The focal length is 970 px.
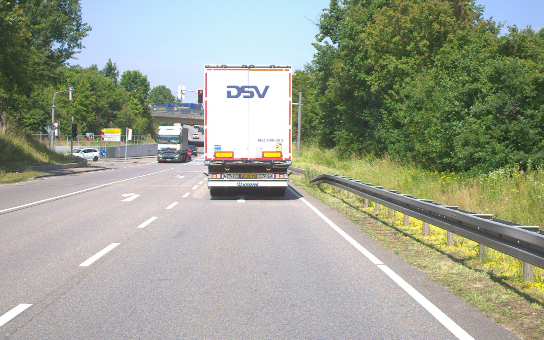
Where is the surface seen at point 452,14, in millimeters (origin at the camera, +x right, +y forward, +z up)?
(8453, 45140, 7038)

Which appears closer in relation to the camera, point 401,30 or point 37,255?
point 37,255

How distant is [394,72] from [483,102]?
20.5 metres

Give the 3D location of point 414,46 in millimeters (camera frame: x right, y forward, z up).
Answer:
(6851, 46136, 5681)

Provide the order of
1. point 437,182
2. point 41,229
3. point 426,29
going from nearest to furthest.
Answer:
point 41,229
point 437,182
point 426,29

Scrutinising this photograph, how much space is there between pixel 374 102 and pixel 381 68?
3812 millimetres

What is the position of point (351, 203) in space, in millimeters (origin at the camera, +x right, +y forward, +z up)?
(2209, 26437, -995)

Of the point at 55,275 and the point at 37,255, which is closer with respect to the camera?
the point at 55,275

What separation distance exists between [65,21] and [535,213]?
4995 cm

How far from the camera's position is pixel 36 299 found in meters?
9.65

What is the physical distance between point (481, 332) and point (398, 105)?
3890 centimetres

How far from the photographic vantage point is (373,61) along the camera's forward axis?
46657 mm

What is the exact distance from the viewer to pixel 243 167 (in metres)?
31.5

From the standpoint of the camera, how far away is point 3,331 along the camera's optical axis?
800 cm

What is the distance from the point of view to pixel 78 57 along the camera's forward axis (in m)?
66.6

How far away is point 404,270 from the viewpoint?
12219 millimetres

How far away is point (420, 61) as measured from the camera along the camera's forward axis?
4482 centimetres

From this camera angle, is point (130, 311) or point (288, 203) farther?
point (288, 203)

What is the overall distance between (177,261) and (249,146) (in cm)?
1539

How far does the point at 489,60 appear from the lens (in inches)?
1216

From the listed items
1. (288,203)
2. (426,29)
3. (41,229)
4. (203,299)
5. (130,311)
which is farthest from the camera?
(426,29)

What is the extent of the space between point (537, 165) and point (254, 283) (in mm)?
14419

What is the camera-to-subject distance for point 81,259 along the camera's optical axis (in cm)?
1311
